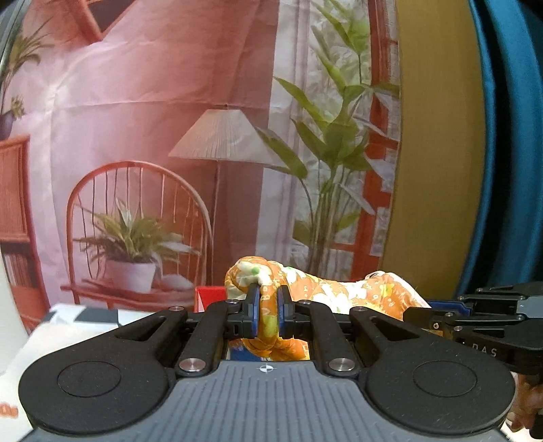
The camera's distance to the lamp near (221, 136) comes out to 54.1cm.
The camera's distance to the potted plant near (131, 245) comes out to 56.3cm.
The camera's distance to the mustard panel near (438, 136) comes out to 57.7cm.
